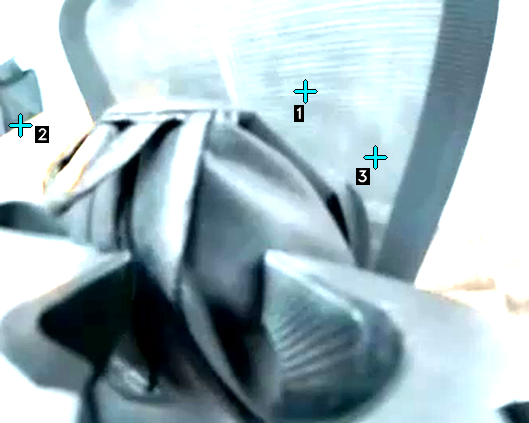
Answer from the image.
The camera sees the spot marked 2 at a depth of 98.2 cm.
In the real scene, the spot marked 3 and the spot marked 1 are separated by 9.1 cm, point to point.
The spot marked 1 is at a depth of 21.4 cm.
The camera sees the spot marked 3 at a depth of 22.8 cm.
